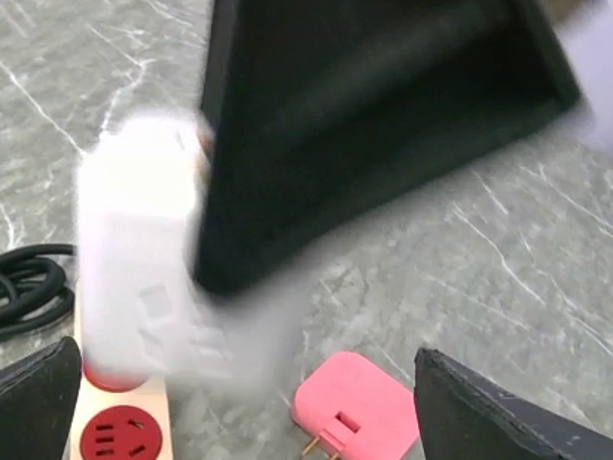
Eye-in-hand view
Q1. If I tell a helper to swap the white cube socket with the pink cube adapter, in which direction would they carry the white cube socket across the image, left or right?
A1. Right.

Q2. If a cover slid in from the right edge of the image, would the pink cube adapter be hidden before or after the white cube socket?
A2. Before.

Q3. Sorting by position in the frame with the lowest in the image listed first, which of the pink cube adapter or the white cube socket comes first?
A3. The pink cube adapter.

